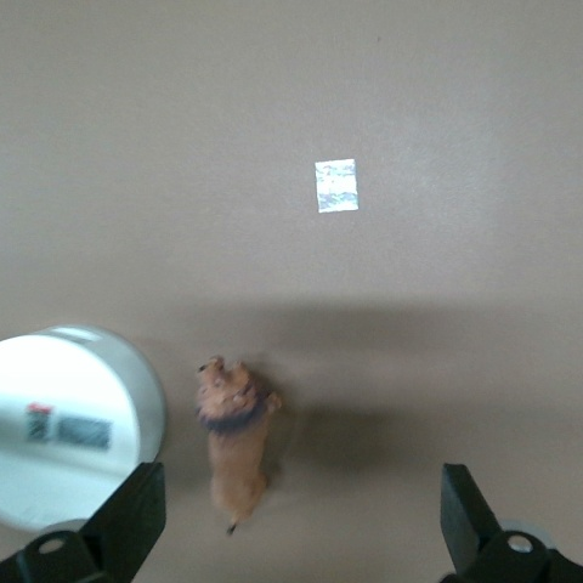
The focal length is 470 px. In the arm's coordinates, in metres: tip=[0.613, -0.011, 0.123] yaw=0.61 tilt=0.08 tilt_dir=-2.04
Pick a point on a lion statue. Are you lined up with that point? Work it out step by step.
Lion statue: at (233, 440)
Where the gripper would land: (333, 370)
Error right in the picture ≈ -0.046 m
Error up in the picture ≈ -0.019 m
Picture right, in the arm's axes = (cos(yaw), sin(yaw)) = (cos(0.61), sin(0.61)) = (0.820, 0.573)
Picture up, in the arm's axes = (-sin(yaw), cos(yaw)) = (-0.573, 0.820)
Move = error right × picture right + error up × picture up = -0.046 × (0.820, 0.573) + (-0.019) × (-0.573, 0.820) = (-0.027, -0.042) m
Target = tip + move = (0.613, -0.011) + (-0.027, -0.042) = (0.586, -0.053) m
Length of the move = √((-0.027)² + (-0.042)²) = 0.050 m
Lined up (within 0.02 m)? 0.050 ≥ 0.02, so no
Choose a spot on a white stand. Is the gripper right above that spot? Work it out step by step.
White stand: at (51, 442)
Where the gripper would land: (333, 370)
Error right in the picture ≈ -0.169 m
Error up in the picture ≈ -0.037 m
Picture right, in the arm's axes = (cos(yaw), sin(yaw)) = (cos(0.61), sin(0.61)) = (0.820, 0.573)
Picture up, in the arm's axes = (-sin(yaw), cos(yaw)) = (-0.573, 0.820)
Move = error right × picture right + error up × picture up = -0.169 × (0.820, 0.573) + (-0.037) × (-0.573, 0.820) = (-0.117, -0.127) m
Target = tip + move = (0.613, -0.011) + (-0.117, -0.127) = (0.496, -0.138) m
Length of the move = √((-0.117)² + (-0.127)²) = 0.173 m
Lined up (within 0.02 m)? 0.173 ≥ 0.02, so no
